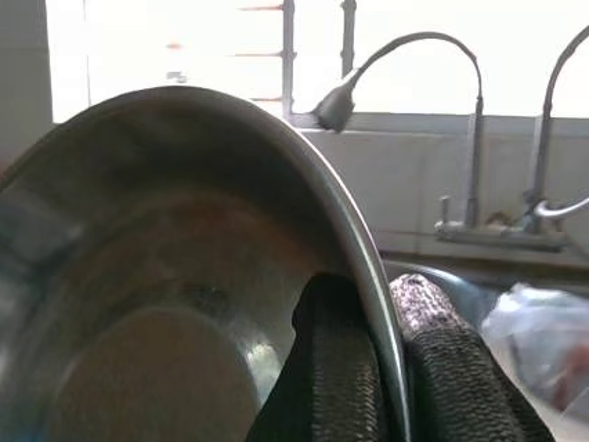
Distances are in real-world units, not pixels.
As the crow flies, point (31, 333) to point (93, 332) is 2 cm.
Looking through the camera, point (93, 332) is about 17 cm away.
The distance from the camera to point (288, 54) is 98 cm.
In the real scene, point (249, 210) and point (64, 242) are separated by 6 cm, point to point.
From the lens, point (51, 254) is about 17 cm away.
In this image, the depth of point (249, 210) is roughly 14 cm.
